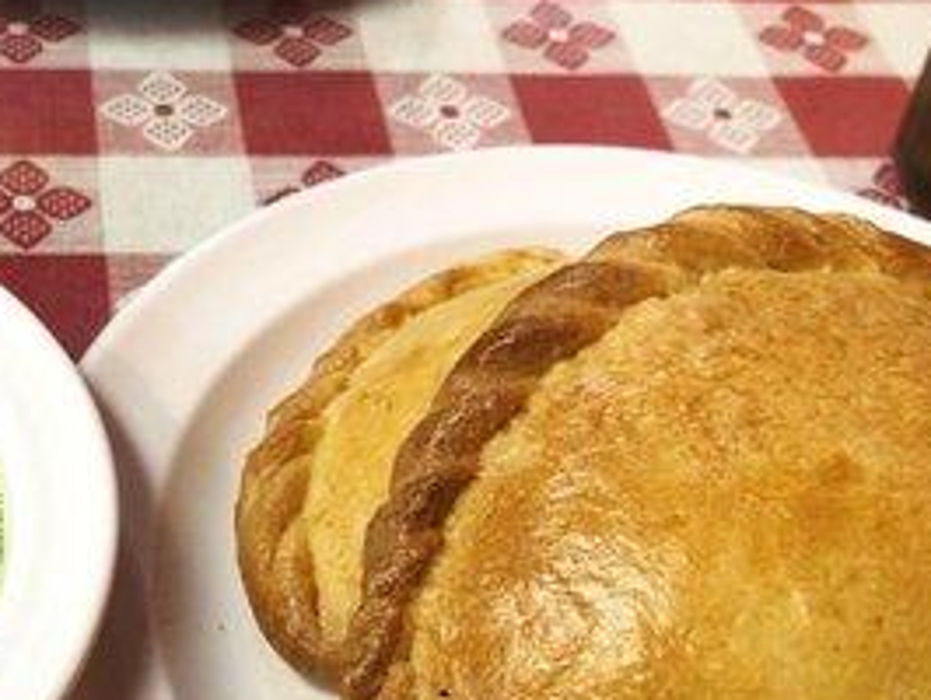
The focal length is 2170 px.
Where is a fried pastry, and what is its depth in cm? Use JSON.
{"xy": [355, 453], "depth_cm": 34.9}
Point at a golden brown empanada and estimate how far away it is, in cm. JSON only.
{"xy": [740, 614], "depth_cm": 29.2}
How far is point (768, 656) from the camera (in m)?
0.291
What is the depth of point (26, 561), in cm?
32.8
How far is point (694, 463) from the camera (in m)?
0.302
